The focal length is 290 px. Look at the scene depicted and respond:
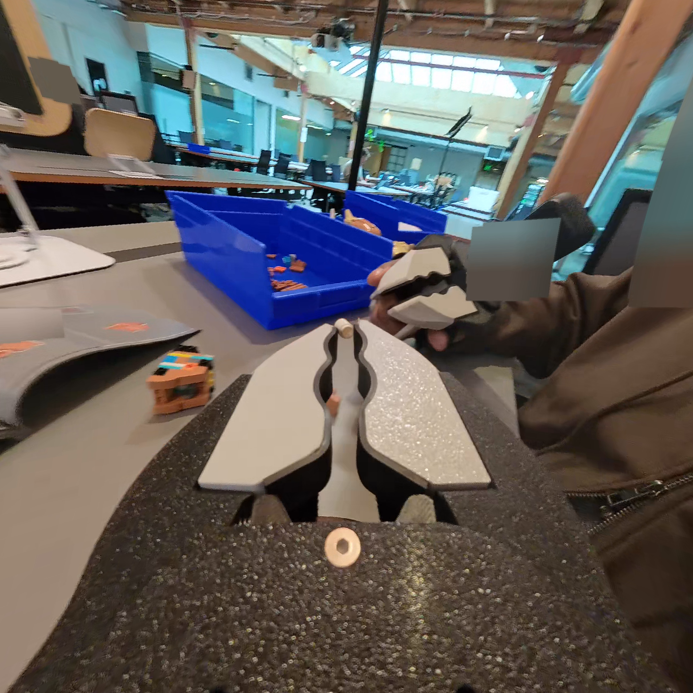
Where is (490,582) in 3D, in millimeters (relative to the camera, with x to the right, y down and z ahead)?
(22, 37, 46)

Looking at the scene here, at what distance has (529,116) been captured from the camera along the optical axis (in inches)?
195.05

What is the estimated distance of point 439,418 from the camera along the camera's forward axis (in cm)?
7.9

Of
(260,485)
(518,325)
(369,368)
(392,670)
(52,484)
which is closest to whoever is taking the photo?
(392,670)

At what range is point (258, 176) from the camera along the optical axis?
300.5cm

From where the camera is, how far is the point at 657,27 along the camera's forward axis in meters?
1.096

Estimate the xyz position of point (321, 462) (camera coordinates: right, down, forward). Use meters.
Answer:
(-0.006, 0.028, 0.071)

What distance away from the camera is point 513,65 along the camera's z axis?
15.930 ft

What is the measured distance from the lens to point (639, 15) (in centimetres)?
109.8

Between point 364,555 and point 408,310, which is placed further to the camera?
point 408,310

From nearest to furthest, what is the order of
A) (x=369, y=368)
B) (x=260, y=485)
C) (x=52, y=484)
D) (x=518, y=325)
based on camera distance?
1. (x=260, y=485)
2. (x=369, y=368)
3. (x=52, y=484)
4. (x=518, y=325)

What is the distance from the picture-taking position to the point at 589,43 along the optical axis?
4096mm

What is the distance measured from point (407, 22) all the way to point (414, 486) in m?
7.028

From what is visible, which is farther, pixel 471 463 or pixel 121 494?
pixel 121 494

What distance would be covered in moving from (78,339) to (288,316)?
0.188 meters

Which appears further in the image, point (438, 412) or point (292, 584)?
point (438, 412)

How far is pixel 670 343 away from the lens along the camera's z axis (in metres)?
0.227

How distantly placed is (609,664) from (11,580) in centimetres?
21.6

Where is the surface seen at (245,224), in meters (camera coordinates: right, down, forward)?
(-0.184, -0.222, 0.532)

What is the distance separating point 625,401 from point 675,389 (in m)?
0.036

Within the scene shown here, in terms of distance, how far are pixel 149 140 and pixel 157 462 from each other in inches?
91.03

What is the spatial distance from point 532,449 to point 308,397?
10.76 inches

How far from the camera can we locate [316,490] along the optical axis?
0.076 metres
